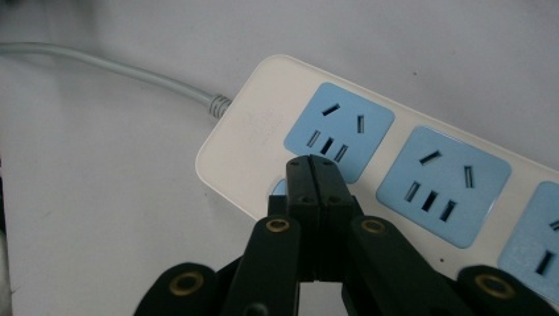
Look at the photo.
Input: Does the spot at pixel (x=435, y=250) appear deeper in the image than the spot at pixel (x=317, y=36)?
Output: No.
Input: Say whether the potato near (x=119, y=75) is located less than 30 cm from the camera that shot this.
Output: I can't spot any potato.
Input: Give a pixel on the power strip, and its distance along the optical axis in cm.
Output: (x=396, y=158), 11 cm
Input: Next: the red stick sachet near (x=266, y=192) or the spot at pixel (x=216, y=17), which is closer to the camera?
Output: This photo doesn't show any red stick sachet.
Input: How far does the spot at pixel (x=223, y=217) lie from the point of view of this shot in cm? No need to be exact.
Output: 15 cm.
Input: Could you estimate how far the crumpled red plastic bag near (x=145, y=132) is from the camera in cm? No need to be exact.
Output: I can't tell, because I don't see any crumpled red plastic bag.
